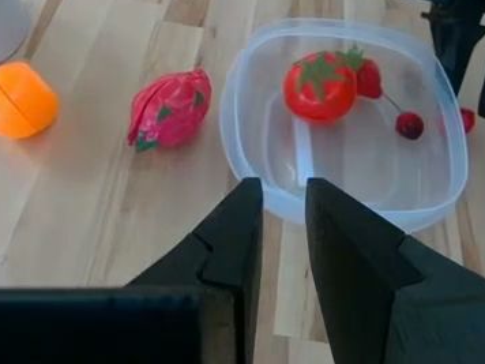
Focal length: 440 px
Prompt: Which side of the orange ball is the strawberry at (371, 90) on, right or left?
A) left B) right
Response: B

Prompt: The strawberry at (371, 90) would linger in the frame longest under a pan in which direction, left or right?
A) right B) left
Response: A

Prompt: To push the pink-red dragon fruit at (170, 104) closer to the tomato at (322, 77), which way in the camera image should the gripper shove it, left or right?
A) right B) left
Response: A

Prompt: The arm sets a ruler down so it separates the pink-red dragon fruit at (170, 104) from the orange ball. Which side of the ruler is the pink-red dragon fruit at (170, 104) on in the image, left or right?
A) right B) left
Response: A

